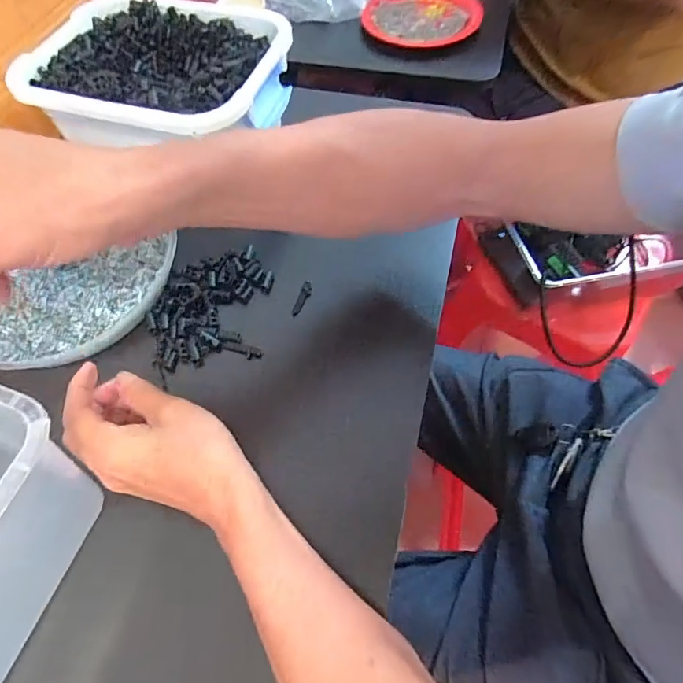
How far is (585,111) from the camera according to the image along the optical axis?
0.958 ft

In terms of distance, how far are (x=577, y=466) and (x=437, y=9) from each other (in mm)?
654

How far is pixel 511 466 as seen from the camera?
1.724ft

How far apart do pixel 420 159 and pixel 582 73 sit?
658mm

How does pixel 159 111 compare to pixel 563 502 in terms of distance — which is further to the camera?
pixel 563 502

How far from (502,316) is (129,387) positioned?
0.658m

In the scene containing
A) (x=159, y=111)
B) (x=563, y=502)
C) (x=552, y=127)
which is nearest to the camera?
(x=552, y=127)

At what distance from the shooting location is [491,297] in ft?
2.544

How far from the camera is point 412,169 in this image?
285 mm

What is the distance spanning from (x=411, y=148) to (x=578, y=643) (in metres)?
0.421

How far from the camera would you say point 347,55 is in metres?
0.625

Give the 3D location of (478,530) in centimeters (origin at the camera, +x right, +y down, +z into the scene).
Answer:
(20.5, 28.3, 72.8)

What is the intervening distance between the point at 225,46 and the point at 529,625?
62.9 cm

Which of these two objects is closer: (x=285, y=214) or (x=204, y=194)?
(x=204, y=194)

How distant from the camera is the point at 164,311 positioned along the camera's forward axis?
401mm

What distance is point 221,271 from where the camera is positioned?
0.419 meters

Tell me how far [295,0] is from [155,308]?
1.722 feet

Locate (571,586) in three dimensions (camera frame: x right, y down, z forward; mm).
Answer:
(203, 216, 438)

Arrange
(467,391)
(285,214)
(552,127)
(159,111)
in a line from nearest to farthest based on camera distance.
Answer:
(285,214), (552,127), (159,111), (467,391)

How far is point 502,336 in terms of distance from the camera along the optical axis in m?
0.824

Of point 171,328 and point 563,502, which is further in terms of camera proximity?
point 563,502

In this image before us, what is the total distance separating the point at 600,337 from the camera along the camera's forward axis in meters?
0.735

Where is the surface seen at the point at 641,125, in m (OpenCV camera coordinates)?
(0.167, -0.123, 0.256)
